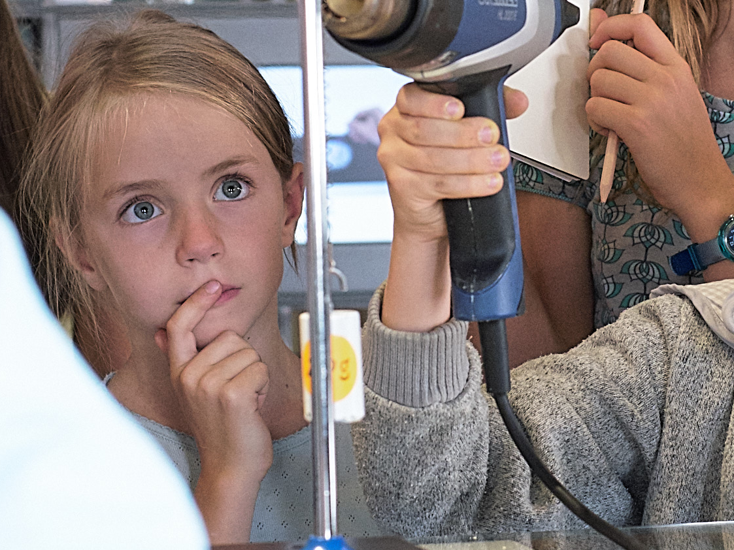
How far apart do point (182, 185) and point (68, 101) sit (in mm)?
201

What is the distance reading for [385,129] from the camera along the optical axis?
40.0 inches

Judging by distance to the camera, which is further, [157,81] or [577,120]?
[157,81]

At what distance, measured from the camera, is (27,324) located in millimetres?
396

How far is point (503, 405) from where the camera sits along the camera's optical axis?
0.98 metres

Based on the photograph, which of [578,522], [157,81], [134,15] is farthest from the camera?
[134,15]

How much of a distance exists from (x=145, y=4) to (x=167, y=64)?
46.4 inches

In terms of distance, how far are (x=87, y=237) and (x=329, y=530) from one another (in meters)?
0.87

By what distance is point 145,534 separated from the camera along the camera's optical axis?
382 millimetres

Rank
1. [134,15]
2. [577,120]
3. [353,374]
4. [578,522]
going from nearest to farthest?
[353,374] → [578,522] → [577,120] → [134,15]

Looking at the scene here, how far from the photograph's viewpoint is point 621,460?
1209 millimetres

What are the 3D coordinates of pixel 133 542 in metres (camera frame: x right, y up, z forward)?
(-0.05, -0.06, 0.38)

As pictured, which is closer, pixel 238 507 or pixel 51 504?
pixel 51 504

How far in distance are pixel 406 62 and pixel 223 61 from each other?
751 millimetres

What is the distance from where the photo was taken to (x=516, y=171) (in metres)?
1.47

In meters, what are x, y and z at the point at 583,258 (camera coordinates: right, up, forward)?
(0.19, 0.01, 1.50)

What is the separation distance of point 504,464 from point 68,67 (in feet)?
2.57

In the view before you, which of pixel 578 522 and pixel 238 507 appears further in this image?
pixel 238 507

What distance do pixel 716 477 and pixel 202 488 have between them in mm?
438

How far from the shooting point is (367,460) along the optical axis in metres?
1.08

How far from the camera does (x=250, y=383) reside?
139cm

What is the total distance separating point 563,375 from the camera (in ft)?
3.91

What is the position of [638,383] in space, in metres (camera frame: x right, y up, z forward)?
(0.19, -0.07, 1.20)
